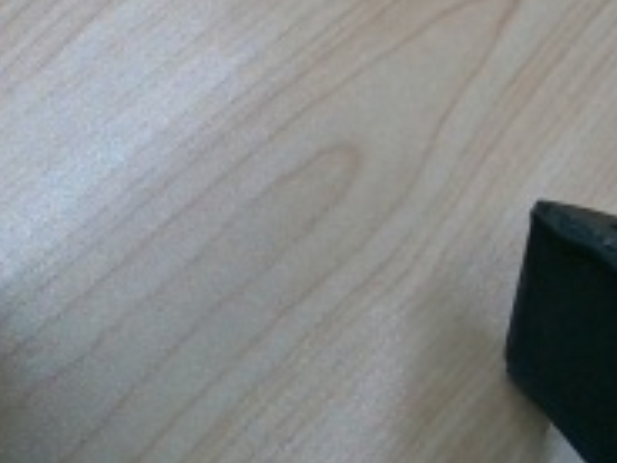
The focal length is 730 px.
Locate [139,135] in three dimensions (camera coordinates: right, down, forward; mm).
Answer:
(-27, -15, 115)

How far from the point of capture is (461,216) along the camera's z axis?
11.8 cm

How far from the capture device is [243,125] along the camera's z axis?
11.9cm

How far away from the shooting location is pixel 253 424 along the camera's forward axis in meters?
0.10

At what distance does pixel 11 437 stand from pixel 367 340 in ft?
0.17

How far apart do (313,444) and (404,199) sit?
41 mm

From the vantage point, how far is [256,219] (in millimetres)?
111

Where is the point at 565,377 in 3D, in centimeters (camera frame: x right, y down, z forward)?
(2.8, 1.6, 8.5)

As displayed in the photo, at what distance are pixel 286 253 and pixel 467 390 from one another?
1.25 inches

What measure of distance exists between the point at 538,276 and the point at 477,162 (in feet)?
0.13

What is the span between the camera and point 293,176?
116 millimetres

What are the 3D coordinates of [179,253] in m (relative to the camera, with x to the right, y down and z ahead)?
(-0.019, 0.003, 0.107)

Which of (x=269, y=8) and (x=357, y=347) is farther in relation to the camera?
(x=269, y=8)

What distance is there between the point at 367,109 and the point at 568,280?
0.05 metres

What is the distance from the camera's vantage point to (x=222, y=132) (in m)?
0.12

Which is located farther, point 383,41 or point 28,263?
point 383,41

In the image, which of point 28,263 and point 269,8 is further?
point 269,8

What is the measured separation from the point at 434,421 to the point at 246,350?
0.03 meters

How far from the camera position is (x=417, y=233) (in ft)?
0.38

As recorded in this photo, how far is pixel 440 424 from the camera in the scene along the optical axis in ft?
0.34

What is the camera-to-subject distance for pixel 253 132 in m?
0.12
